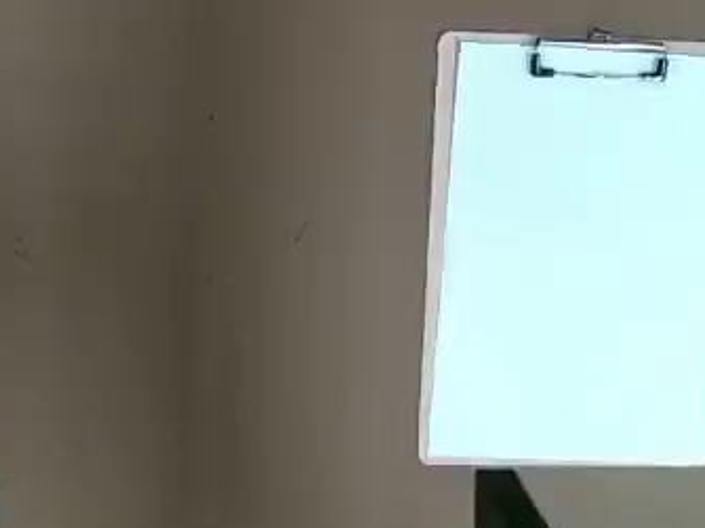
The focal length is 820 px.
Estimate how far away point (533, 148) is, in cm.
57.5
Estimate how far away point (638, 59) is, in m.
0.57
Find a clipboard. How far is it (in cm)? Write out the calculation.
Pixel: (590, 154)
Opposite edges: (574, 464), (596, 29)
Span in pixels = √((596 - 574)² + (464 - 29)²) = 436 px
Real span ≈ 31.6 cm
Depth = focal length · real span / span in pixels = 820 · 31.6 / 436 = 59.4 cm
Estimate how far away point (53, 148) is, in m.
0.56
